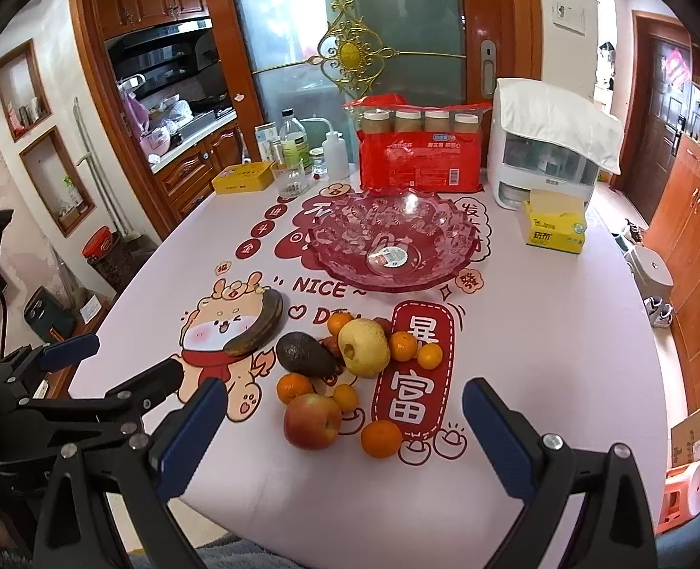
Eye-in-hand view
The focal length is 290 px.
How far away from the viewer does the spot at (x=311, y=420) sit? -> 278 mm
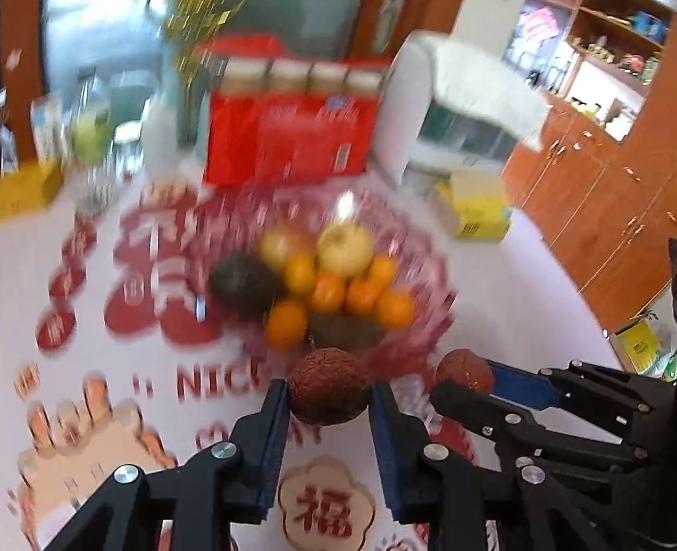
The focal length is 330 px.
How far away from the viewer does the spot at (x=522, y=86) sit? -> 457 mm
